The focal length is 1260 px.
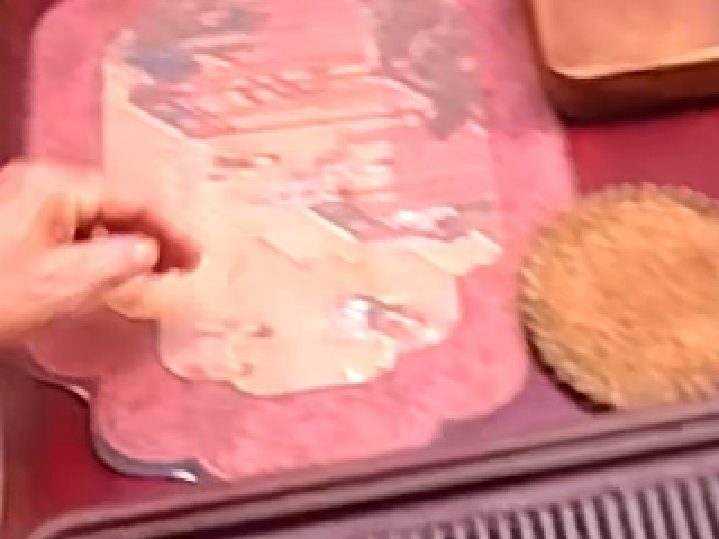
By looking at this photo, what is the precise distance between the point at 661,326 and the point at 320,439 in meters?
0.171

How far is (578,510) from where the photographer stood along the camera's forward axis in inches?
20.46

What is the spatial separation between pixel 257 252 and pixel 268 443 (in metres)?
0.105

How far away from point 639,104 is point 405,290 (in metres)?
0.166

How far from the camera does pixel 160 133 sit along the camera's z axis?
2.332 ft

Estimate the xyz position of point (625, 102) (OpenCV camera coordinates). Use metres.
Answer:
(0.143, -0.090, 0.667)

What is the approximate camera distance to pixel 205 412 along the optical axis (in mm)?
611

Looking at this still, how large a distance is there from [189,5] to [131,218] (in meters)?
0.233

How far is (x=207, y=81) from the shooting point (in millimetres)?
722

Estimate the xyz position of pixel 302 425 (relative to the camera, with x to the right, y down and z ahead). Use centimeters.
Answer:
(-2.6, 7.4, 60.4)

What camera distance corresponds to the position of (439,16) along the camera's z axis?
2.381ft

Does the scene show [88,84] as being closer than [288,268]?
No

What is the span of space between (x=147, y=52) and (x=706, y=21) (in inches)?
12.28

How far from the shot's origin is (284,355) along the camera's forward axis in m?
0.621

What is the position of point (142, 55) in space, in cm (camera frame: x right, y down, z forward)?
(-11.9, -12.0, 73.5)

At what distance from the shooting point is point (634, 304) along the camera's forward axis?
1.982 ft

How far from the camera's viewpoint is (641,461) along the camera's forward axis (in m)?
0.529

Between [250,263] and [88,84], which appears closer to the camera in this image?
[250,263]

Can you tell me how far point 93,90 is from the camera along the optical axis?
733 millimetres

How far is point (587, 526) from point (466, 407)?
0.100 m
